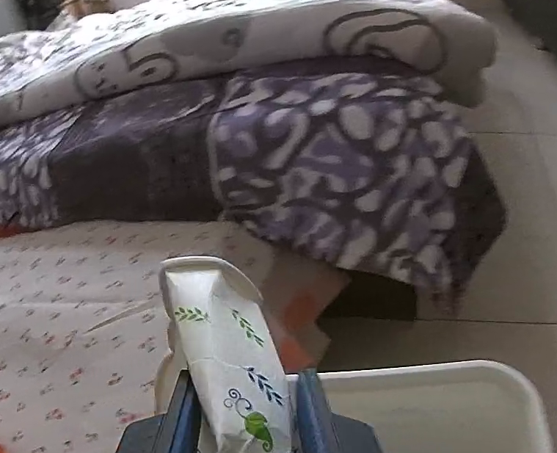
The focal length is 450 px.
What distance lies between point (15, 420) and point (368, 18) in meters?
0.57

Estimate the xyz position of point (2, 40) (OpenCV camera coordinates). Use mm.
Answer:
(-1318, -959, 1787)

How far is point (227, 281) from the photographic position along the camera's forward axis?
0.14 m

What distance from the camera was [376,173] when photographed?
0.45 meters

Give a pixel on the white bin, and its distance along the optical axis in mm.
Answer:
(536,421), 240 mm

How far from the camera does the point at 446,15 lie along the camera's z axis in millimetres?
497

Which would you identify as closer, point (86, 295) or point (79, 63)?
point (86, 295)

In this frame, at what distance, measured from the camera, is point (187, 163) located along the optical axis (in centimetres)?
51.7

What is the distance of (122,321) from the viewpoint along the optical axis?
398mm

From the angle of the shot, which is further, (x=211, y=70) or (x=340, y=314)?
(x=340, y=314)

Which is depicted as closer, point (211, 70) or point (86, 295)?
point (86, 295)

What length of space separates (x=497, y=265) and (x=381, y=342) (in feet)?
0.83

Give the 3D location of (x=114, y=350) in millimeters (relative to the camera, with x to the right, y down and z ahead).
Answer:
(-146, 109, 373)

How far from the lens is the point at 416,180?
0.45 meters

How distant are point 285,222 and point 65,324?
0.855 feet

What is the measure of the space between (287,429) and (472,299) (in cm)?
63.4

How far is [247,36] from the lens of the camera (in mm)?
564

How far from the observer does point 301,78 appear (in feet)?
1.73
